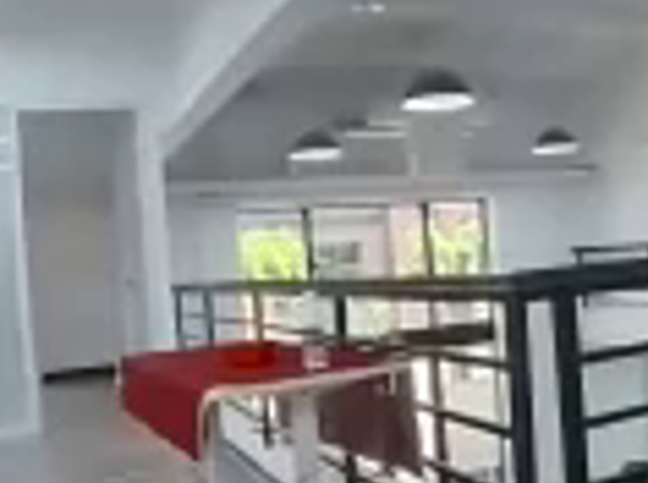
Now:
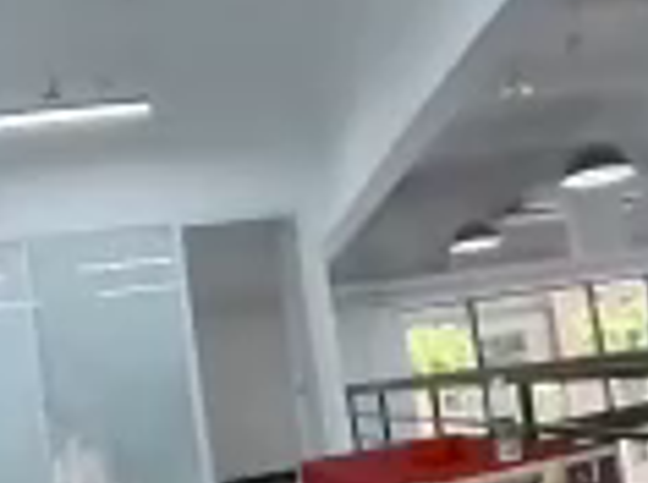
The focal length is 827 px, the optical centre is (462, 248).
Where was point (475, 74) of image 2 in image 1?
out of view
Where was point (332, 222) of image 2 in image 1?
[172, 119]
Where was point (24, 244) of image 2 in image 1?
out of view
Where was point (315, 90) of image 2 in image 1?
out of view
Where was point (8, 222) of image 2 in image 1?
out of view
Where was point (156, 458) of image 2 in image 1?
out of view
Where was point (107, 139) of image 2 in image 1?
out of view
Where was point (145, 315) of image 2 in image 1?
out of view
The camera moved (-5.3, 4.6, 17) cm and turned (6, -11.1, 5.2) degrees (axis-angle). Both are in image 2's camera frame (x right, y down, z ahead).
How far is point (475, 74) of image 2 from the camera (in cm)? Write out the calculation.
Same point in image 1: out of view, so can't triangulate
Estimated depth: about 321.5 cm
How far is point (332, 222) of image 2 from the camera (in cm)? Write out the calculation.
Same point in image 1: (172, 119)
Lens distortion: too large to triangulate
Estimated depth: about 575.3 cm
